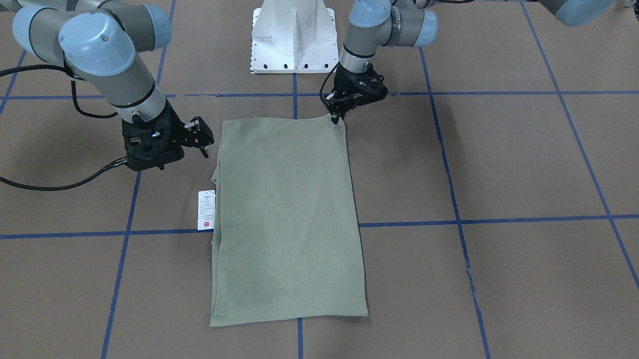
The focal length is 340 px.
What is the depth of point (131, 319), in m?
0.733
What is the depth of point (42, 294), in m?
0.748
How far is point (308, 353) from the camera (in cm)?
72.2
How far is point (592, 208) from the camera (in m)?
0.890
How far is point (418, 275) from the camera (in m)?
0.800
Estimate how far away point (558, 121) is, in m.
1.005
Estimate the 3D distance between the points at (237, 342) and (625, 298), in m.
0.885
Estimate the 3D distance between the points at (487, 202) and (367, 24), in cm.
53.4
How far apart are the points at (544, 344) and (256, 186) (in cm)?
74.4
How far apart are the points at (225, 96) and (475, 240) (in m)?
0.766
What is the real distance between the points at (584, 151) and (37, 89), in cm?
154.4
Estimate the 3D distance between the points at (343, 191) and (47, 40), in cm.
61.2
